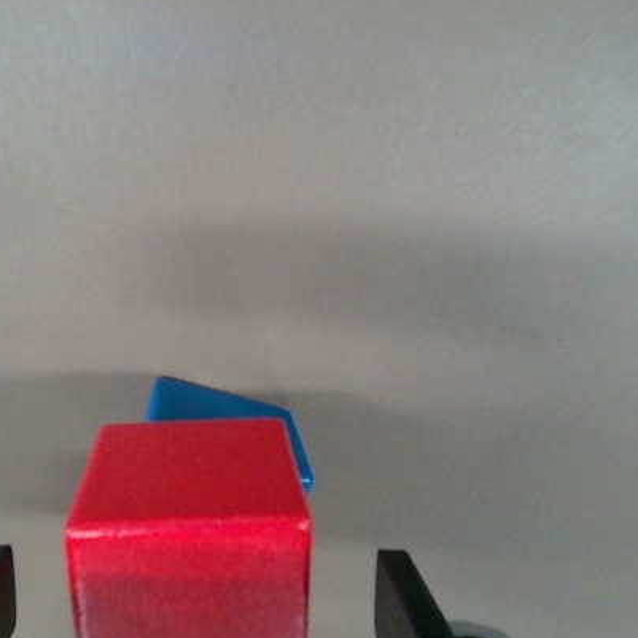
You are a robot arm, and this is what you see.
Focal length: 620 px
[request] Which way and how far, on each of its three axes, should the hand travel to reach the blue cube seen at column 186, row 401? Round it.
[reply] left: 1 cm, up: 3 cm and forward: 5 cm
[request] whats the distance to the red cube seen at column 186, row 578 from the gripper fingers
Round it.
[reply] 4 cm
